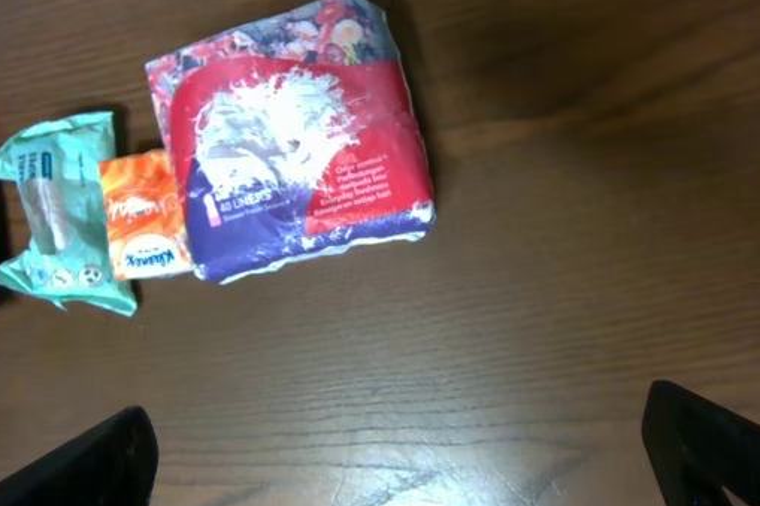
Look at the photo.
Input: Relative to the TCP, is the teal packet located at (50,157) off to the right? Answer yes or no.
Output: No
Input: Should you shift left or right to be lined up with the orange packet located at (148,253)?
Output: Left
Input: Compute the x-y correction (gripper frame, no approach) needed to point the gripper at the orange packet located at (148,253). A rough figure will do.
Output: Left by 13 centimetres, then down by 4 centimetres
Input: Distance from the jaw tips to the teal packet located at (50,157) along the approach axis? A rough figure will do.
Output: About 21 centimetres
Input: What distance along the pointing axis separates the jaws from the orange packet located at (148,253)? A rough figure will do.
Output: About 18 centimetres
